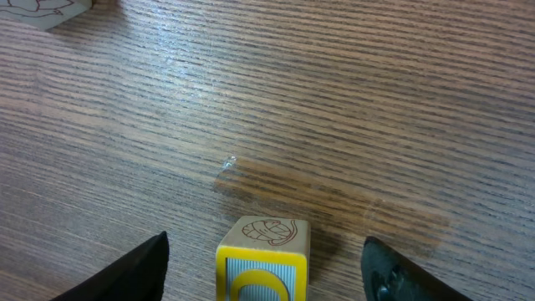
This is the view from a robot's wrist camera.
Q1. What's the spacing between the jaw tips and the yellow cube? Report lengths in centimeters.
A1. Around 1.3 cm.

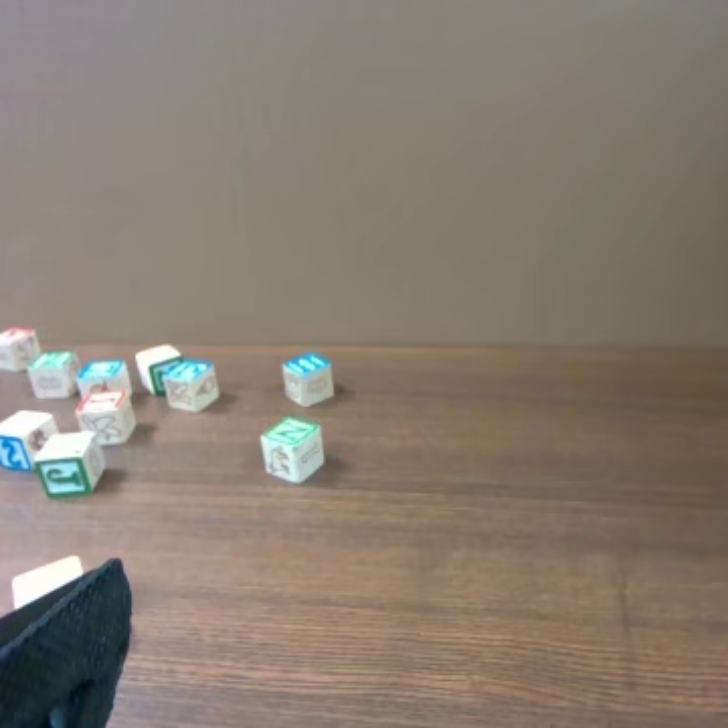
Q2. What's the spacing between the jaw tips and the pale cube at pixel [294, 441]? Report lengths in centimeters.
A2. Around 34.4 cm.

